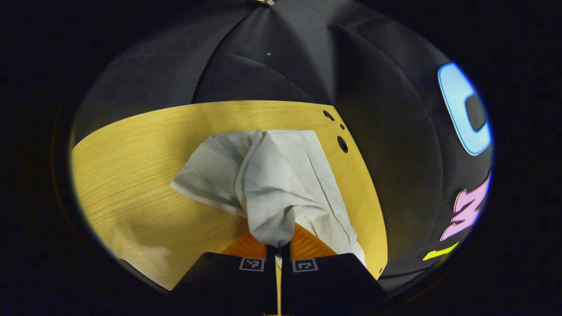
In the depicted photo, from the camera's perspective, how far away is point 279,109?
0.23 meters

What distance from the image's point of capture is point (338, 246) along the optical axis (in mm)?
189

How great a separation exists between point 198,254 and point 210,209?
53mm

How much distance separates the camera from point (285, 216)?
130mm

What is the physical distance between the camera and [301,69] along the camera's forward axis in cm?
36.8

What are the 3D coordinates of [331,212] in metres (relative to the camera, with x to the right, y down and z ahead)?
(0.088, 0.101, 0.214)

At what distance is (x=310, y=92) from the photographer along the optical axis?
437 mm

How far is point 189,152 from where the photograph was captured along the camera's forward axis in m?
0.11

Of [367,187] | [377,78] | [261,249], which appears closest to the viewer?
[261,249]

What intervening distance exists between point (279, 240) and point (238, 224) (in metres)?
0.05

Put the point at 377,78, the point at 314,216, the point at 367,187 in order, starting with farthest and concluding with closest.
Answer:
the point at 367,187 > the point at 377,78 > the point at 314,216

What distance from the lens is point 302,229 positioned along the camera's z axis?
0.11 metres

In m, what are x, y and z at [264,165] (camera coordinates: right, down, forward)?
(-0.017, 0.006, 0.153)

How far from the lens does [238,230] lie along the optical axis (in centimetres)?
11.5

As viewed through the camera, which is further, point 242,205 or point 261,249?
point 242,205

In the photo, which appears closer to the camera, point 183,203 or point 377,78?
point 183,203

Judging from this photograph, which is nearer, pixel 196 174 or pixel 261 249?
pixel 261 249

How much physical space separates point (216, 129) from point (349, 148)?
37.4 cm

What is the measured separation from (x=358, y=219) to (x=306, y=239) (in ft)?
0.86

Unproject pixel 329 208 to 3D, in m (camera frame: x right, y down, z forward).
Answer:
(0.082, 0.092, 0.213)

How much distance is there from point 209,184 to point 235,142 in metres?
0.06

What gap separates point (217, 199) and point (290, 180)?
0.305ft

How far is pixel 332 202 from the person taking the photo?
0.22 metres
